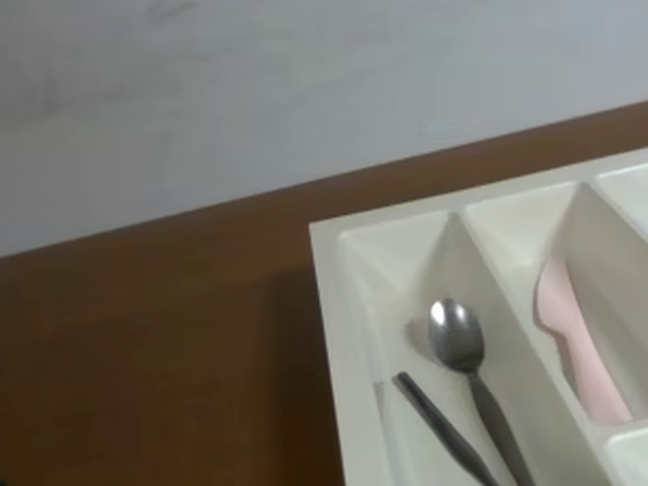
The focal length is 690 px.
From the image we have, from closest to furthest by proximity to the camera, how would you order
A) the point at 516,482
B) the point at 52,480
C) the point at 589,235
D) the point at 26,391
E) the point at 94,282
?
1. the point at 516,482
2. the point at 52,480
3. the point at 589,235
4. the point at 26,391
5. the point at 94,282

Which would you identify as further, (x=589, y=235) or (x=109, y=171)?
(x=109, y=171)

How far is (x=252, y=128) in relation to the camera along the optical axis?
0.613 metres

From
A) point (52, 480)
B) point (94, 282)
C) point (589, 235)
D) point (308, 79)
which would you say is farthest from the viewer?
point (308, 79)

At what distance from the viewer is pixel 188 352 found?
1.455 feet

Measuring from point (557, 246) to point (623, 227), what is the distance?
0.185ft

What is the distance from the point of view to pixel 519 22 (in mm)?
598

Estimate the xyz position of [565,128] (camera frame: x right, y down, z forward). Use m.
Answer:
(0.219, -0.103, 0.621)

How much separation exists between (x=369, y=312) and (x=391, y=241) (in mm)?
46

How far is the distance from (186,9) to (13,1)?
5.18 inches

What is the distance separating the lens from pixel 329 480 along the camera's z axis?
12.83 inches

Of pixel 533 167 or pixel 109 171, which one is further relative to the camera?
pixel 109 171

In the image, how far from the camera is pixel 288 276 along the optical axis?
0.499m

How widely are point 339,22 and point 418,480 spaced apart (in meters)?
0.400

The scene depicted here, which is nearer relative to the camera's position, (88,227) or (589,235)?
(589,235)

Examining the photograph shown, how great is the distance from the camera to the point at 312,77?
59.9cm

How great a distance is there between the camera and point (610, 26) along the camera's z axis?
60.7 centimetres

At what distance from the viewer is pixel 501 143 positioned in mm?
623

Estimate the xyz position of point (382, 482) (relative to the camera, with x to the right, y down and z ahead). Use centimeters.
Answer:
(2.2, 9.0, 25.6)

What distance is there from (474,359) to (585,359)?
0.057 metres

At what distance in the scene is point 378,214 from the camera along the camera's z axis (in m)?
0.443

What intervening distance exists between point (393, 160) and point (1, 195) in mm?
349

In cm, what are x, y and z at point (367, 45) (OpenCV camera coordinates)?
(3.8, -16.7, 59.3)
